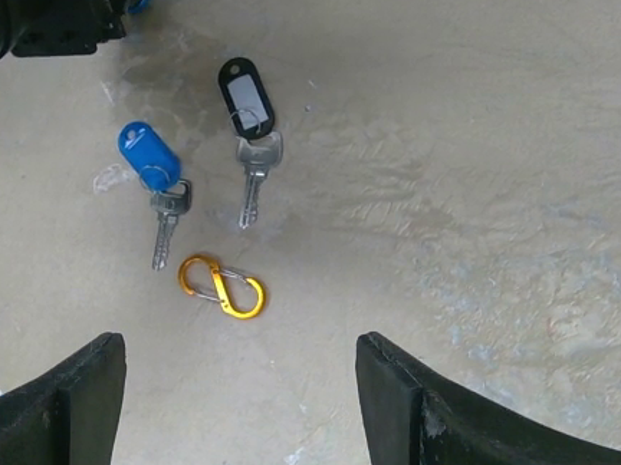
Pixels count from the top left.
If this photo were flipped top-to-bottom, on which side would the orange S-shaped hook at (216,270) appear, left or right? left
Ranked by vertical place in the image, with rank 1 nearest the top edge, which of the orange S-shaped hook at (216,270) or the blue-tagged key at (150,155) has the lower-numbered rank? the blue-tagged key
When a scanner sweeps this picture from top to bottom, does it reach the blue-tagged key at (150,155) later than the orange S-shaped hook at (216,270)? no
